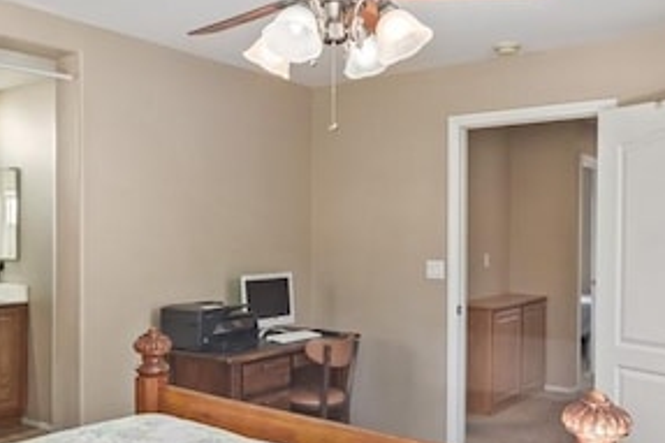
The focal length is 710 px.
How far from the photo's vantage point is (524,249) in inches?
248

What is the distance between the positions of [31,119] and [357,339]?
2.56 metres

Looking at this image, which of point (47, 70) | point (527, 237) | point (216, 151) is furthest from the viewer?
point (527, 237)

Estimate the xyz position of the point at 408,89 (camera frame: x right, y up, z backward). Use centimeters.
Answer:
(45, 81, -452)

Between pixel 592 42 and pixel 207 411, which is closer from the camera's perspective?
pixel 207 411

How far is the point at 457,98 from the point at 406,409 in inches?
75.5

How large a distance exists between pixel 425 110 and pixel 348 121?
565 millimetres

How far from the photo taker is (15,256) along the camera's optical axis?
179 inches

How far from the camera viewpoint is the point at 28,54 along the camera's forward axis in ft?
11.2

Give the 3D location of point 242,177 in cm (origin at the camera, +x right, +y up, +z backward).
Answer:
(-57, 27, -435)

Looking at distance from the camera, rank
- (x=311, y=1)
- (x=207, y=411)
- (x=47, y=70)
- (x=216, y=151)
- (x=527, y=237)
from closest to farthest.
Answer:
1. (x=311, y=1)
2. (x=207, y=411)
3. (x=47, y=70)
4. (x=216, y=151)
5. (x=527, y=237)

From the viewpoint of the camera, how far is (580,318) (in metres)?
6.05

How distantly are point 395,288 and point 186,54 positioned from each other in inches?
75.3

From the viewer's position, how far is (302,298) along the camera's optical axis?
483cm

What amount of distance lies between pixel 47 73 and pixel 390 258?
2.34 meters

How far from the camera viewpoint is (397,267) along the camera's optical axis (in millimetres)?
4547

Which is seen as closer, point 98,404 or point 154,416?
point 154,416

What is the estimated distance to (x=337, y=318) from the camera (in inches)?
189

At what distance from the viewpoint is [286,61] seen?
6.44 feet

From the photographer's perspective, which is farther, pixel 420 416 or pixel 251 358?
pixel 420 416

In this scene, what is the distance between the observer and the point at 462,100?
4.32 metres

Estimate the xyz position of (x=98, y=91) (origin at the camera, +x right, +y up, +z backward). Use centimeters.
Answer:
(-118, 65, -347)

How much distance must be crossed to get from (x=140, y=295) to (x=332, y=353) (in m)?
1.06
